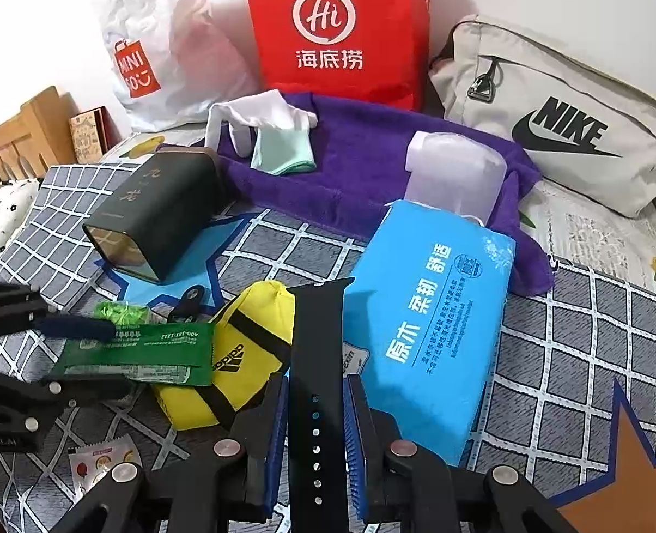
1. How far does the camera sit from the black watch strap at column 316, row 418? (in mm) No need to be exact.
109 mm
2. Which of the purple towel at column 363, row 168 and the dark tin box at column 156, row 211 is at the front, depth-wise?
the dark tin box
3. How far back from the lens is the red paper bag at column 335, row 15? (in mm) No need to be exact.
339 mm
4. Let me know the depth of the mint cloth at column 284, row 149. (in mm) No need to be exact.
343 mm
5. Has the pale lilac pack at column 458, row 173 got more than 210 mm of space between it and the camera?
yes
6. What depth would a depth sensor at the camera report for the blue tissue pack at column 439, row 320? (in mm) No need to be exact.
153 mm
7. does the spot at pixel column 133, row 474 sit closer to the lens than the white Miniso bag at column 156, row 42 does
yes
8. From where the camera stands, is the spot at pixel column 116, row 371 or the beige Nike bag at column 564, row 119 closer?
the spot at pixel column 116, row 371
